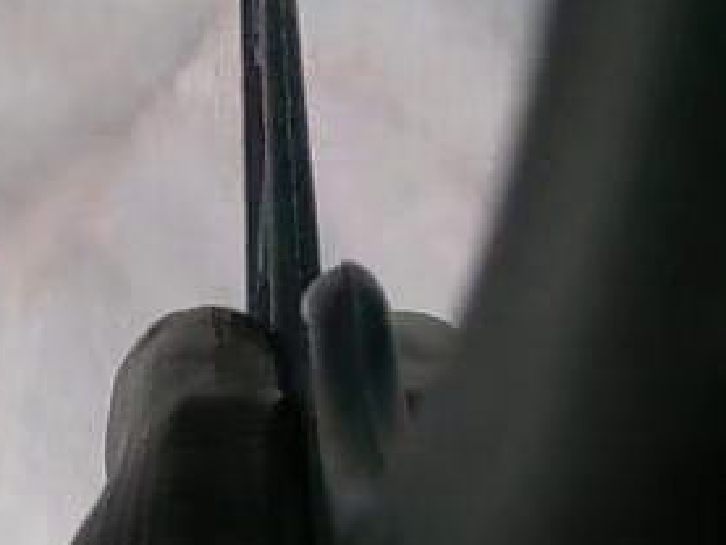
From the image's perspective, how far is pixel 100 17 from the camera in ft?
2.168

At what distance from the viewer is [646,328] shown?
8.1cm

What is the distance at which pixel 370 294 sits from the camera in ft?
0.316

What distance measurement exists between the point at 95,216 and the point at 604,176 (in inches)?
23.60

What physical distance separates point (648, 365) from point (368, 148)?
58.9cm

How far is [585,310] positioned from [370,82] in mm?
594

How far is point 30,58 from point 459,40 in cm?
26.8

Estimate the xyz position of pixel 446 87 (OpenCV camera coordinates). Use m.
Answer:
(0.050, -0.113, 0.667)

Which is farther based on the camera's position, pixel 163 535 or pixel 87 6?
pixel 87 6

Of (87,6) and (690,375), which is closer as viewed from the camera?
(690,375)

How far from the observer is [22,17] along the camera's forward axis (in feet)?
2.161

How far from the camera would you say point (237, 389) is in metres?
0.089

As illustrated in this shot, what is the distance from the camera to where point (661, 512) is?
0.262 ft

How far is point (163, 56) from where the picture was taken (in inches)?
26.03

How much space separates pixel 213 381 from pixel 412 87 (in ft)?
1.943

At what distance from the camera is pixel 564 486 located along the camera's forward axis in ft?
0.267

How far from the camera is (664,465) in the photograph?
0.262ft

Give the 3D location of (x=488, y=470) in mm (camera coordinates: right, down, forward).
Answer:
(10, 15, 84)

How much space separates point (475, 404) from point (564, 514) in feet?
0.040

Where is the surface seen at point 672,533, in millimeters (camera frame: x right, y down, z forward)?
(22, 19, 80)
